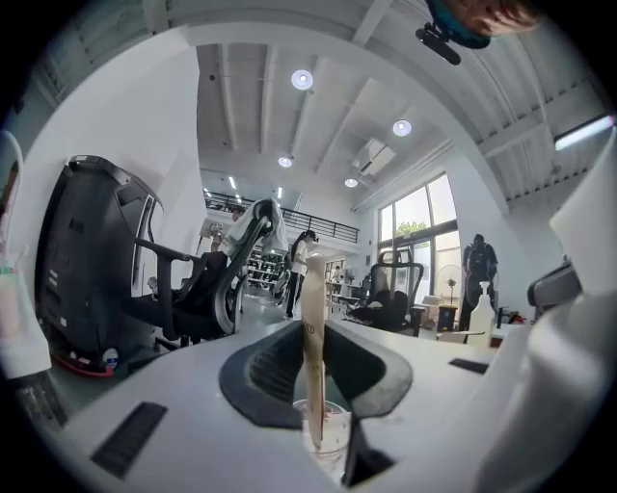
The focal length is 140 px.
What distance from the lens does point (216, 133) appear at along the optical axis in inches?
166.89

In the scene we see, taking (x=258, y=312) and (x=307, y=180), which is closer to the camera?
(x=258, y=312)

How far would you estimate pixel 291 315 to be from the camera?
2.02 meters

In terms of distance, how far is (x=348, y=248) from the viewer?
6068 millimetres

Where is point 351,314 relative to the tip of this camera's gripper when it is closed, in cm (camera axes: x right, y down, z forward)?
(31.7, 47.6, 94.6)

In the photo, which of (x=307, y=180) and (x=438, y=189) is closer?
(x=438, y=189)

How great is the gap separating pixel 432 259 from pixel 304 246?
3.72 m

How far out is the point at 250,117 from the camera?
405.9cm

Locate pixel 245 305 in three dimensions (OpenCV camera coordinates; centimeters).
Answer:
(-123.0, 112.0, 252.3)

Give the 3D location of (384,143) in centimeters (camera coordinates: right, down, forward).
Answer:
(228.6, -319.4, 362.7)

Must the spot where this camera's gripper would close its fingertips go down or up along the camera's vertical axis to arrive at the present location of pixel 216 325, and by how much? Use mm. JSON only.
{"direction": "down", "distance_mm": 288}

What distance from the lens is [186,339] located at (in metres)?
0.57

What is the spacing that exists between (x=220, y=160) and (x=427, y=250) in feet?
28.18

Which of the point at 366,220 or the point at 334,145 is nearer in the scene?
the point at 334,145

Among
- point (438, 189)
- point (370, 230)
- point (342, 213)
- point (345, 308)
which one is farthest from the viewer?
point (342, 213)

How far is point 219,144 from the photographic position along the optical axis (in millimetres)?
4801

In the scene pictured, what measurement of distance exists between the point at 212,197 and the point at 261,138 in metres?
3.36

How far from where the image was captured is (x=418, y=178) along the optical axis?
3.87m

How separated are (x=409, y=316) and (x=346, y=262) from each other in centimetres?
553.1

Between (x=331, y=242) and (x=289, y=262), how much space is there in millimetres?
3957

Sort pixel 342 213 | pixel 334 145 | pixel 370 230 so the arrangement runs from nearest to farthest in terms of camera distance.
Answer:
pixel 334 145 → pixel 370 230 → pixel 342 213

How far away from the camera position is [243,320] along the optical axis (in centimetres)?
179.6

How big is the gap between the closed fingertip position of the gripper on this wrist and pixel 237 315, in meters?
0.77

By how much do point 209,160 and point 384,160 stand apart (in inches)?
277.20

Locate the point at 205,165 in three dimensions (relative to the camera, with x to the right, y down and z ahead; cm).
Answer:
(-461.5, -365.4, 511.1)

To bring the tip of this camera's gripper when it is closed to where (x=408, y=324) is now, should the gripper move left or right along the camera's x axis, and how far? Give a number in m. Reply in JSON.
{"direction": "right", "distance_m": 0.780}

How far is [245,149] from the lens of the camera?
545.2cm
